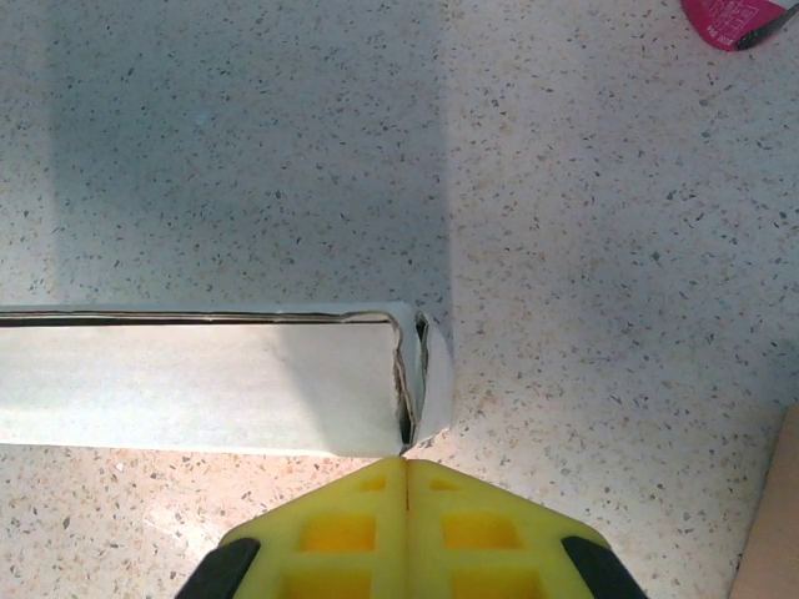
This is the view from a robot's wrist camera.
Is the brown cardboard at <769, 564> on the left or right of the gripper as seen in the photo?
Hmm, right.

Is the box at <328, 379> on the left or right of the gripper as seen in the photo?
Hmm, left.

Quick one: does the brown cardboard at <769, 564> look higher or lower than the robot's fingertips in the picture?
The brown cardboard at <769, 564> is lower in the picture.

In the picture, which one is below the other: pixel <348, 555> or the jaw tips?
Pixel <348, 555> appears below the jaw tips in the picture.

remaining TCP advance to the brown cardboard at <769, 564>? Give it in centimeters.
About 4.8 cm, forward only.

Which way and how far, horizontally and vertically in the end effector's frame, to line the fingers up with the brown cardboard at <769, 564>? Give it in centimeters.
Go 13.1 cm right and 8.9 cm down.

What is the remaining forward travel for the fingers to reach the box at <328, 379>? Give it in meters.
Around 0.014 m to go.

